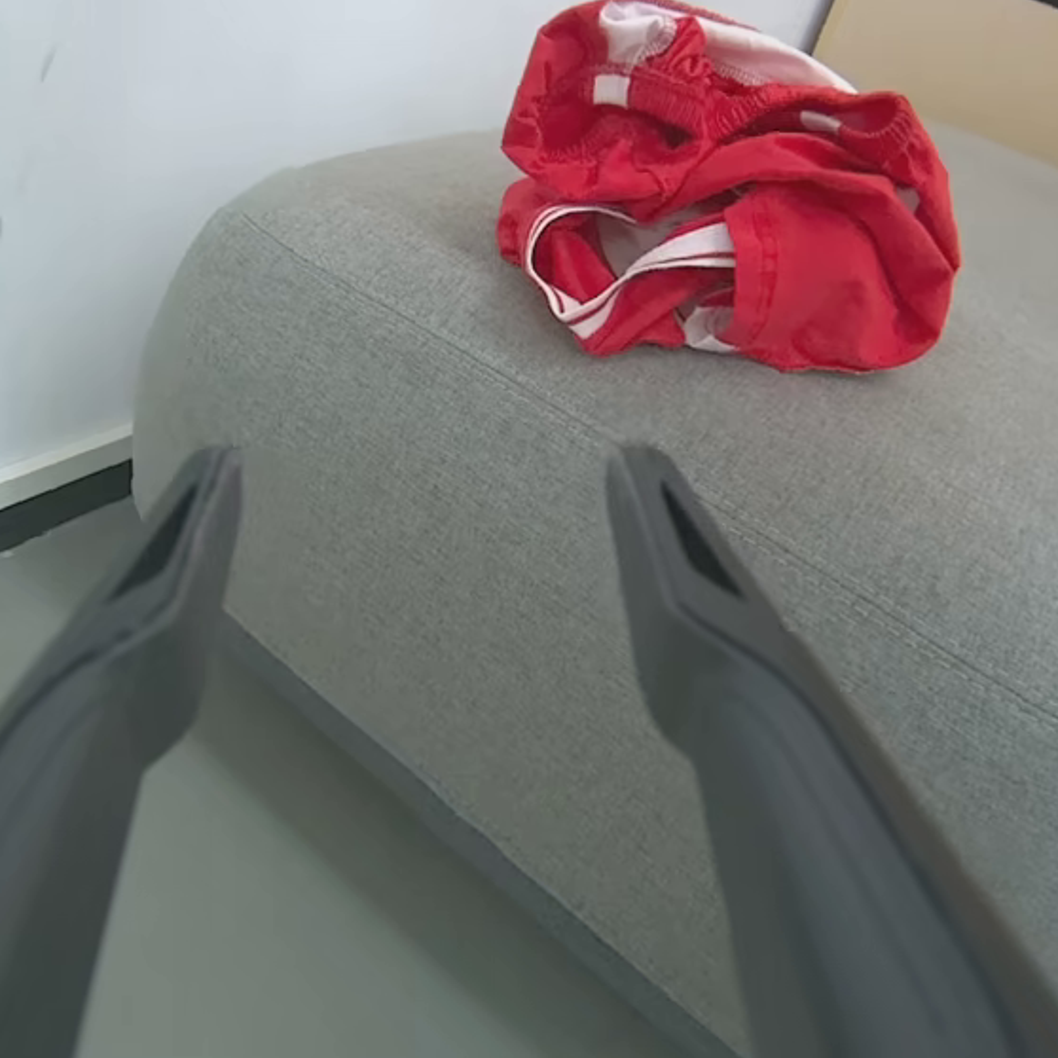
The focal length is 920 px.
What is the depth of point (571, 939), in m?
0.46
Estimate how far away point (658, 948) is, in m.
0.41
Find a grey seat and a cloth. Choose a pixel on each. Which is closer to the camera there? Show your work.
Grey seat: at (967, 501), depth ~ 36.7 cm
Cloth: at (723, 211), depth ~ 40.9 cm
Compare the depths: 36.7 < 40.9
Closer: grey seat
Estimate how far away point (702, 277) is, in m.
0.39
